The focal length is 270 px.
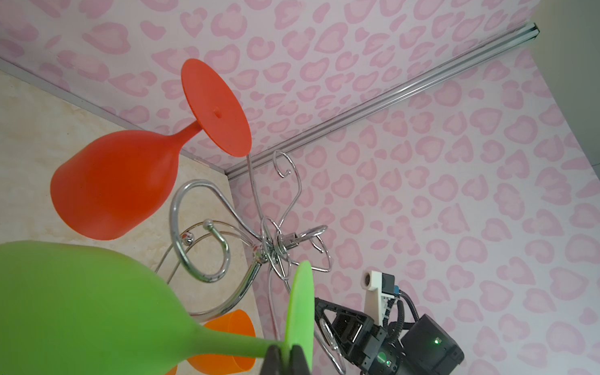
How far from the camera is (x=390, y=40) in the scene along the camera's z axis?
2.203 ft

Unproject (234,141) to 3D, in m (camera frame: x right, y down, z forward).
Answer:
(-0.053, -0.034, 0.217)

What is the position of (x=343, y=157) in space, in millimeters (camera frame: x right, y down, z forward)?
(135, -86, 890)

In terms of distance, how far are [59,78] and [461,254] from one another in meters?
0.965

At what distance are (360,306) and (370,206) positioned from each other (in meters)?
0.279

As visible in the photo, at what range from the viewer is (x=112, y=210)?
227 millimetres

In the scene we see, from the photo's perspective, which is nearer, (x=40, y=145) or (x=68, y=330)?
(x=68, y=330)

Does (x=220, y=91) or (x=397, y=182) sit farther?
(x=397, y=182)

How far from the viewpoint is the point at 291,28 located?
0.544 m

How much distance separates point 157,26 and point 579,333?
3.505ft

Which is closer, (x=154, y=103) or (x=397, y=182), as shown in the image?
(x=154, y=103)

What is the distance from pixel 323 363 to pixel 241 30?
824 millimetres

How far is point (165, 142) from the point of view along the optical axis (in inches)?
8.81

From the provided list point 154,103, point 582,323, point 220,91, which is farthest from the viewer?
point 582,323

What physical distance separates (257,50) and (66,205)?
445 millimetres

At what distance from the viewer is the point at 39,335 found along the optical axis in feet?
0.255

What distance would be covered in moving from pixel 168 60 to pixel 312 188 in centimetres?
53.8

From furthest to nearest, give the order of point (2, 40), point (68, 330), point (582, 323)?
point (582, 323) > point (2, 40) > point (68, 330)

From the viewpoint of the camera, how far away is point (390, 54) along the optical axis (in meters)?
0.718

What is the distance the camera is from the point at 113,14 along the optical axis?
40.3 centimetres

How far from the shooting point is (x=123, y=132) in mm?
231

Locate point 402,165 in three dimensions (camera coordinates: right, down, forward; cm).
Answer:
(30.3, -5.7, 83.6)

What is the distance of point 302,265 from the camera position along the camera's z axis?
11.3 centimetres
